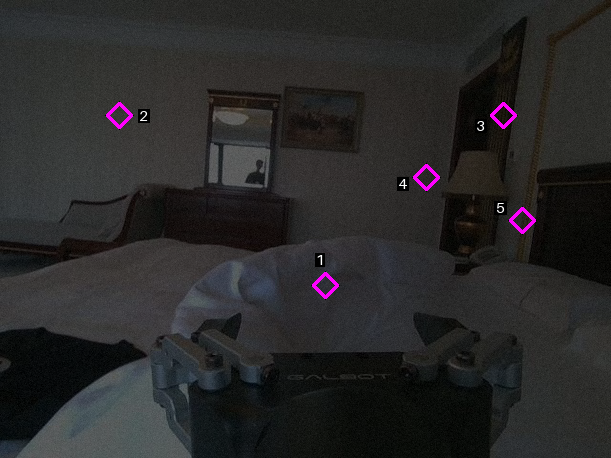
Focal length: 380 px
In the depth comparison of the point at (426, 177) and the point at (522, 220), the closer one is the point at (522, 220).
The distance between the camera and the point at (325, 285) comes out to 0.58 m.
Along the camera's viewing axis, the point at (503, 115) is 2.68 m out.
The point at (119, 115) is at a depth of 3.84 m.
